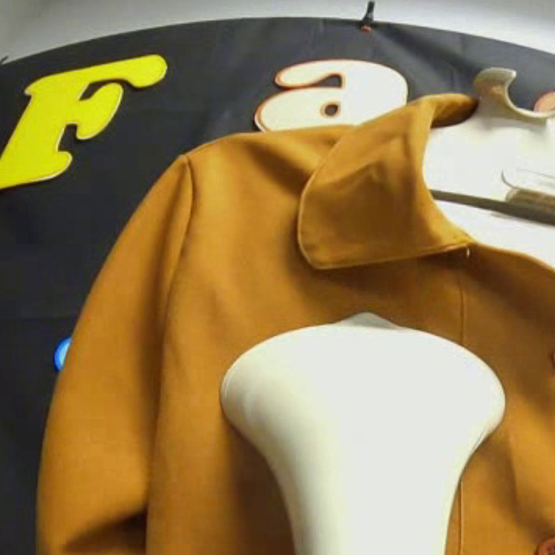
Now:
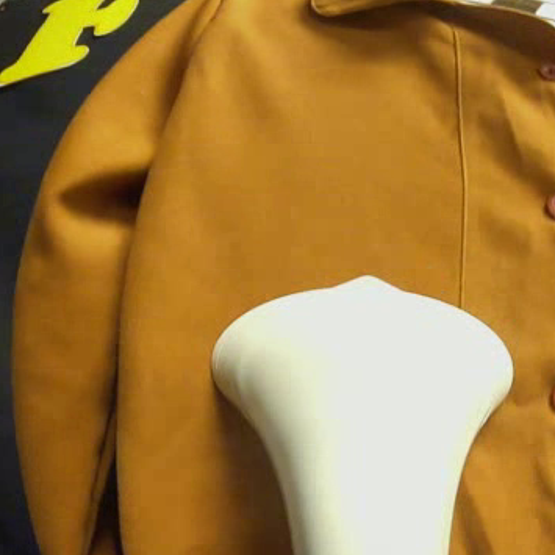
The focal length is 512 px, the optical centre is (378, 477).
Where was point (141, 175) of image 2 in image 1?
[139, 515]
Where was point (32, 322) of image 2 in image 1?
out of view
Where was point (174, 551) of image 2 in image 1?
out of view
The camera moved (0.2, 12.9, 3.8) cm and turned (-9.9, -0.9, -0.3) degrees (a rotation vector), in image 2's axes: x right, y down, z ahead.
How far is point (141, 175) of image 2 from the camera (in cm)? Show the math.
Same point in image 1: (139, 515)
Lens distortion: too large to triangulate
Depth ~ 16.1 cm
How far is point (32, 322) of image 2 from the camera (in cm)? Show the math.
Same point in image 1: out of view, so can't triangulate
Depth ~ 16.4 cm
